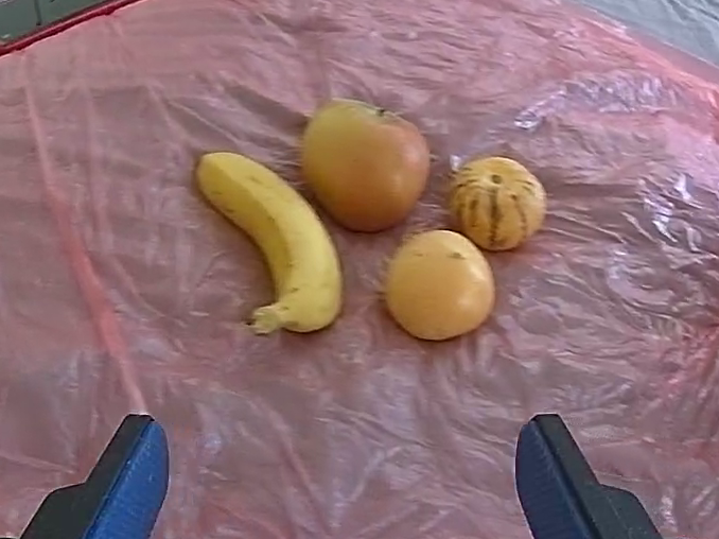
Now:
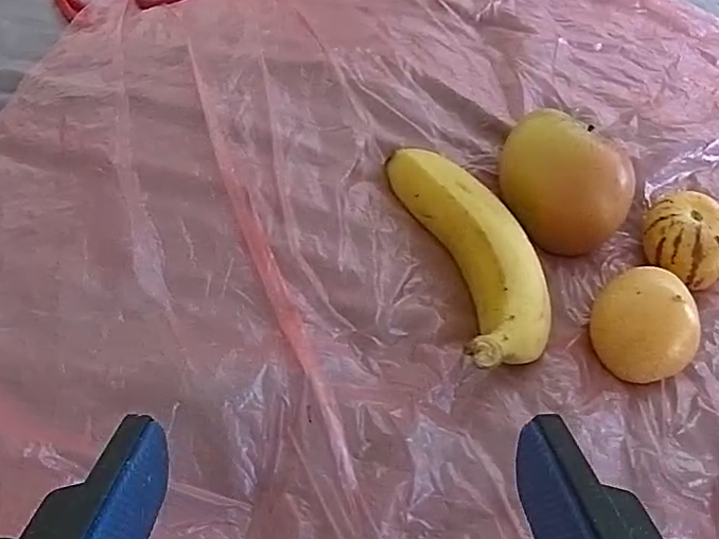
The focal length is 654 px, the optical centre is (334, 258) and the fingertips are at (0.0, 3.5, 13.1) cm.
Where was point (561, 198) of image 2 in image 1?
[351, 179]
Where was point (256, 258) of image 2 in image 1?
[74, 262]
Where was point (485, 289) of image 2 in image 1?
[277, 268]
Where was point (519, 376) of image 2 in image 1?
[310, 342]
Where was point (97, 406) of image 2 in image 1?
out of view
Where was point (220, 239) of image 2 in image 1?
[46, 249]
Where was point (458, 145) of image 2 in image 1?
[264, 144]
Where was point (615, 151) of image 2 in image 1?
[405, 130]
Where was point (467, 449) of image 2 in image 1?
[255, 408]
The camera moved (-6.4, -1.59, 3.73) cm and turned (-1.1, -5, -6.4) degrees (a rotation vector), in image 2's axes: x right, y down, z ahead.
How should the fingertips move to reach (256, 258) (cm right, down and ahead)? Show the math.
In image 1: (74, 262)
Lens distortion: too large to triangulate
Depth by eye ≈ 26.5 cm
Right of the camera = (x - centre x) · depth / focal length = (256 - 334) · 26.5 / 654 = -3.2 cm
Down from the camera = (y - centre y) · depth / focal length = (258 - 258) · 26.5 / 654 = 0.0 cm
Offset = (right, down, depth) - fingertips = (-3.2, 0.0, 26.5) - (0.0, 3.5, 13.1) = (-3.2, -3.5, 13.4) cm
If I closed now, would that point be between the fingertips? no
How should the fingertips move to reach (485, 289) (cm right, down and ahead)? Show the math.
In image 1: (277, 268)
Lens distortion: small
With the camera's turn undone = (277, 268) rotated by (1.1, 5, 6.4) degrees = (334, 252)
Shift in x = 334 - 485 = -151 px
Pixels from centre = 334 - 334 = 0 px
Depth = (focal length · move right - pixels from centre · move ahead) / shift = (654 · (-6.4) - 0 · 3.73) / (-151) = (-4185.6 - 0) / (-151) = -4185.6 / (-151) = 27.7 cm
Right of the camera = (x - centre x) · depth / focal length = (485 - 334) · 27.7 / 654 = 6.4 cm
Down from the camera = (y - centre y) · depth / focal length = (289 - 258) · 27.7 / 654 = 1.3 cm
Offset = (right, down, depth) - fingertips = (6.4, 1.3, 27.7) - (0.0, 3.5, 13.1) = (6.4, -2.2, 14.6) cm
If I closed now, would that point be between the fingertips? no
